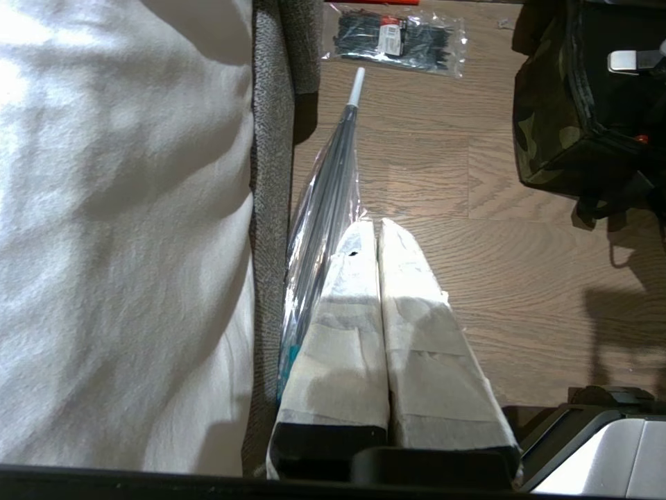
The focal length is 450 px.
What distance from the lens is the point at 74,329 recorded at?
0.121 metres

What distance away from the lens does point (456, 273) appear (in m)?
0.651

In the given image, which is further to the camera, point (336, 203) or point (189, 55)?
point (336, 203)

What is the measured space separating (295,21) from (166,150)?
0.308 meters

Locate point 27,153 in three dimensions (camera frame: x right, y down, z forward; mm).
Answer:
(-75, -24, 108)

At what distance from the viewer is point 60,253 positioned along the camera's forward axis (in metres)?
0.117

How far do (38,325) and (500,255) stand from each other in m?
0.632

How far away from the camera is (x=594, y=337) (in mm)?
632

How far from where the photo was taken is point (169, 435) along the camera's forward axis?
0.181m

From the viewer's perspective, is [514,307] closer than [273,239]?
No

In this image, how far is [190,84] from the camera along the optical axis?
20.1cm

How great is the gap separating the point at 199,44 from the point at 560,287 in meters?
0.603

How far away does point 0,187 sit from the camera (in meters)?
0.103

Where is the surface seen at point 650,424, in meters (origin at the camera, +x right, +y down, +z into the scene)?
(0.264, 0.146, 0.369)

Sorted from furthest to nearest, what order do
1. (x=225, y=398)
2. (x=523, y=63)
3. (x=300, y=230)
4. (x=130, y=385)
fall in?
(x=523, y=63) → (x=300, y=230) → (x=225, y=398) → (x=130, y=385)

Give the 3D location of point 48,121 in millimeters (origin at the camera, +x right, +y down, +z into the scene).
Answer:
(-73, -33, 113)

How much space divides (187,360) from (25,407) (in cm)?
9.6

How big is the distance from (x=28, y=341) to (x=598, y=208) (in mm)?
709

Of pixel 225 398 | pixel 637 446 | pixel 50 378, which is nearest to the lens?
pixel 50 378

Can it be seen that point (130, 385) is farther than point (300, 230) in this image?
No

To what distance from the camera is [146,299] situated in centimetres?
16.4

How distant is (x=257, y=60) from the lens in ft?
1.205

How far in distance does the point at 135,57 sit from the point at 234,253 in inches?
5.46
